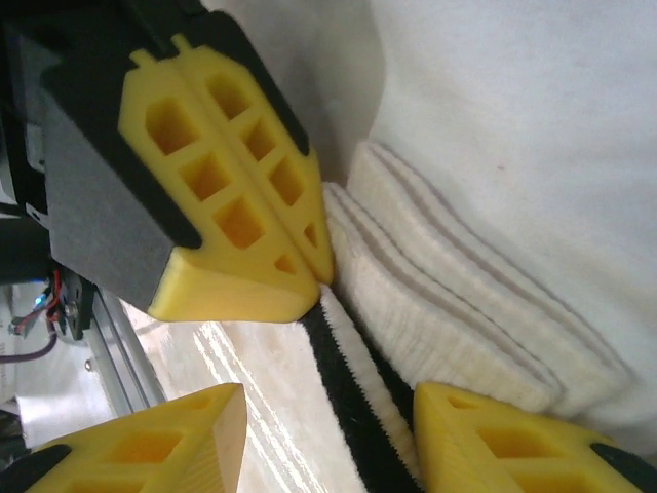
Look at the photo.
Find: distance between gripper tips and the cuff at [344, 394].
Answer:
Close to 4 millimetres.
